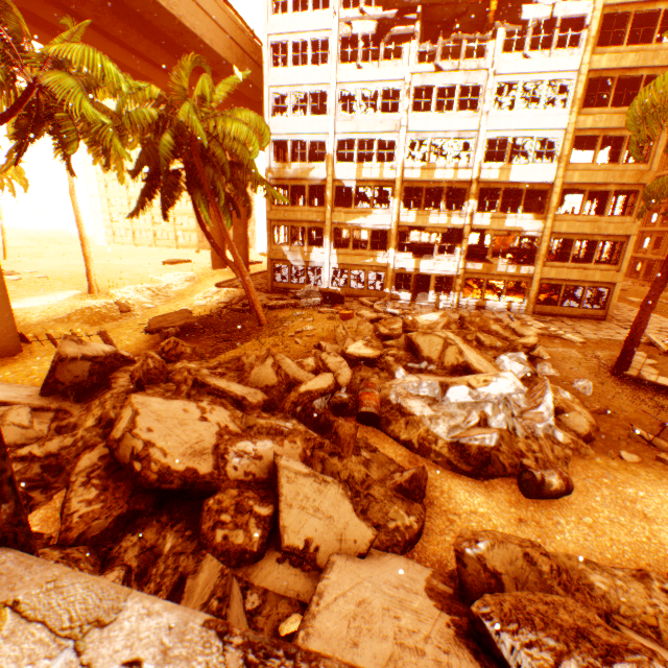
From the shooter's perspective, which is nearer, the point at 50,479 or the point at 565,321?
the point at 50,479

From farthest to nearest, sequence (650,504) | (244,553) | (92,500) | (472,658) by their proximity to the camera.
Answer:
(650,504), (92,500), (244,553), (472,658)

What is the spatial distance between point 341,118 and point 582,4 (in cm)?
1460

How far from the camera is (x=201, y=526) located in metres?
4.28

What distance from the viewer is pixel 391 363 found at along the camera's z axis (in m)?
10.1

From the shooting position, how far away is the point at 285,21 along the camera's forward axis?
22391 mm

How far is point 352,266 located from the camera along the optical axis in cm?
2616

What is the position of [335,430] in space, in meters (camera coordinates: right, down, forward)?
(0.03, 1.95, 6.76)

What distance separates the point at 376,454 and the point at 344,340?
5040 mm

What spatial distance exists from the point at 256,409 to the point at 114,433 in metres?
2.61

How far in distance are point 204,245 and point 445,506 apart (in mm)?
70360

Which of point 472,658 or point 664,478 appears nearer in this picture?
point 472,658

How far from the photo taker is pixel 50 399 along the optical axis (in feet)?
22.2

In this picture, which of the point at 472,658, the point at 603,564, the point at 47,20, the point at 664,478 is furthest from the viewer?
the point at 47,20

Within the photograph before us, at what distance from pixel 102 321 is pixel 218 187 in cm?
1214

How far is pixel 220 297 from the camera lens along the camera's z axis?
2717cm

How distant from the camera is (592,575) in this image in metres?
4.44

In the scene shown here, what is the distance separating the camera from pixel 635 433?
9.00 m

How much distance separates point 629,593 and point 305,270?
2517 centimetres

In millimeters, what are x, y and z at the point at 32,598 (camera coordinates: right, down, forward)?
(-605, 532, 671)

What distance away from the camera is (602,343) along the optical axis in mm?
18250

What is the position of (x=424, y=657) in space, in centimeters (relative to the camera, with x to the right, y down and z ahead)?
(74, 266, 275)

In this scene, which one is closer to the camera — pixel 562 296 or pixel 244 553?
pixel 244 553
